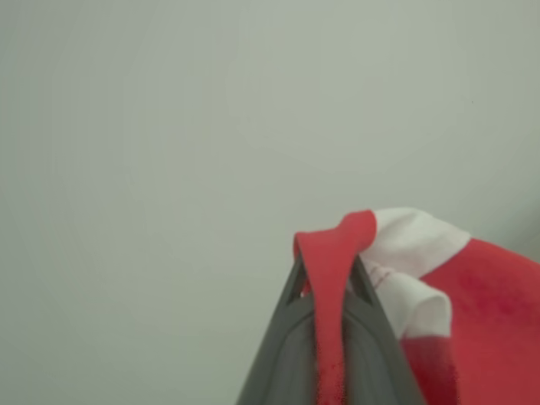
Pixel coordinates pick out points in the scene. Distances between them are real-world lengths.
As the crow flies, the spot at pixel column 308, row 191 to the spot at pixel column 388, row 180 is 0.203 m.
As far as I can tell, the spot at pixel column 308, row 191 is 0.750 m from the camera.
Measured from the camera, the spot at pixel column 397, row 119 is 0.803 m away.
